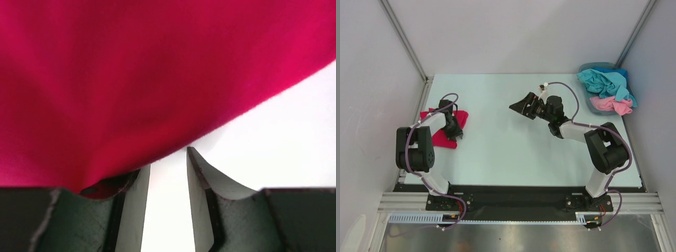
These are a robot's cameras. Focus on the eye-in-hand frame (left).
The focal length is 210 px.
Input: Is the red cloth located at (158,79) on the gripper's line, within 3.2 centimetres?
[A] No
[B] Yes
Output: A
